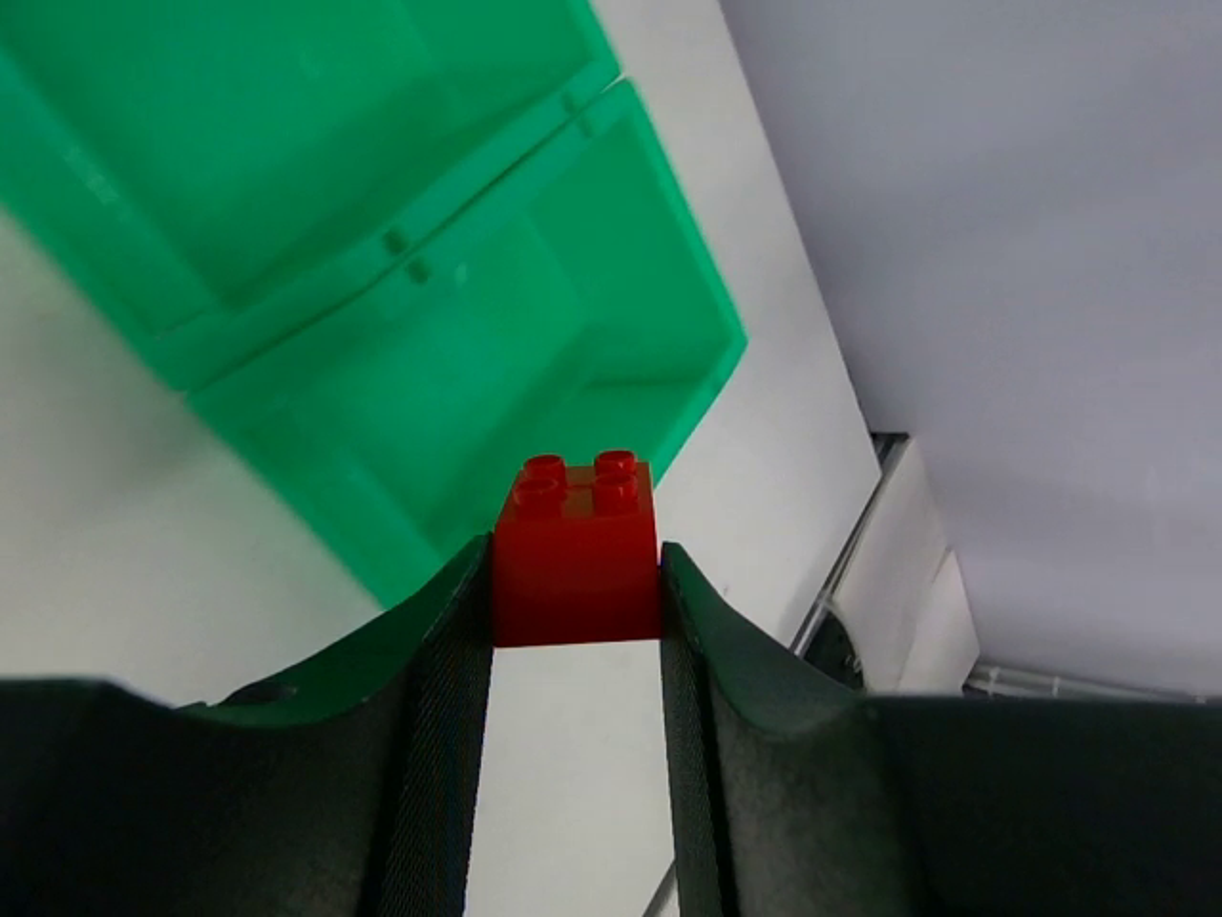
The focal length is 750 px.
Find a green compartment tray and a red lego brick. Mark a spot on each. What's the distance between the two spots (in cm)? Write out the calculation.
Green compartment tray: at (562, 323), depth ~ 34.6 cm
Red lego brick: at (575, 539), depth ~ 13.8 cm
Difference across the image ~ 8.0 cm
Depth difference = 34.6 - 13.8 = 20.8 cm
Total distance = sqrt(difference across the image**2 + depth difference**2) = sqrt(8.0**2 + 20.8**2) = 22.3 cm
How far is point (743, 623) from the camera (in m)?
0.102
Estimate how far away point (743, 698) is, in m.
0.073
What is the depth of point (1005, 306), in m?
0.505
